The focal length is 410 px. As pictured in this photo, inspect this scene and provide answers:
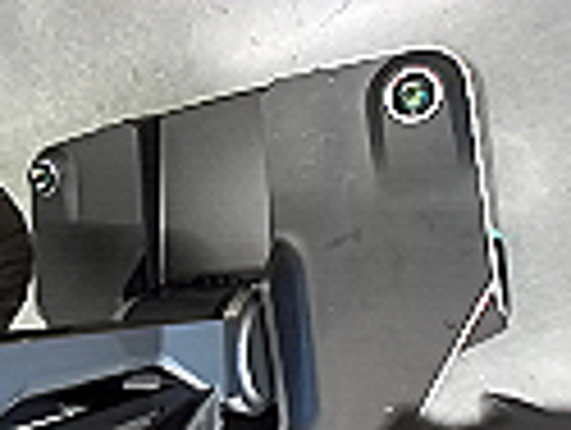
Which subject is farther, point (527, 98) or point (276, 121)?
point (527, 98)

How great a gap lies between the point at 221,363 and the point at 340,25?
23.12 inches

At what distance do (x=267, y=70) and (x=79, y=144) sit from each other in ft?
1.149

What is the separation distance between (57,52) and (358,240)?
88.8 centimetres

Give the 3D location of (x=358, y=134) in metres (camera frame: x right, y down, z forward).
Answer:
(0.077, -0.085, 0.436)

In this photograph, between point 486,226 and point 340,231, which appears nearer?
point 486,226

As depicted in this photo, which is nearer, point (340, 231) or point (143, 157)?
point (340, 231)

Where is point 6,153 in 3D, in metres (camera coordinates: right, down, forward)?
(-0.699, -0.155, 1.046)

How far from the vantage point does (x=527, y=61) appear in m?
0.610

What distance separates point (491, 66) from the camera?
24.71 inches

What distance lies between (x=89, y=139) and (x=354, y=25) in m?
0.464

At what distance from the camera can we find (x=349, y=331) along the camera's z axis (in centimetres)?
43.0

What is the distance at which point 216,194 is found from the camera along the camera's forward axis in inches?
21.87

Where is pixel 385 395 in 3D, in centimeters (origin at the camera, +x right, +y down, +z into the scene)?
(10.2, 18.4, 41.8)

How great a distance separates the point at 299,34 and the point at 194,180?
1.163 feet

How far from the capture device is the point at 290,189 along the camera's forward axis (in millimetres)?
465

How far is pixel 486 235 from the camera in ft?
1.269

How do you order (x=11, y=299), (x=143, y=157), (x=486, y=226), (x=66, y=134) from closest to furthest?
(x=486, y=226) < (x=11, y=299) < (x=143, y=157) < (x=66, y=134)

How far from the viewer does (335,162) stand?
1.459ft

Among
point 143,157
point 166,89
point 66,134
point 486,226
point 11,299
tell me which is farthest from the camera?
point 66,134

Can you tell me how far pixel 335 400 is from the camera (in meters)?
0.433

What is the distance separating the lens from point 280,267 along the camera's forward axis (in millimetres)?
458

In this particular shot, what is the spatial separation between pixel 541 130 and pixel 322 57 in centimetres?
37.0
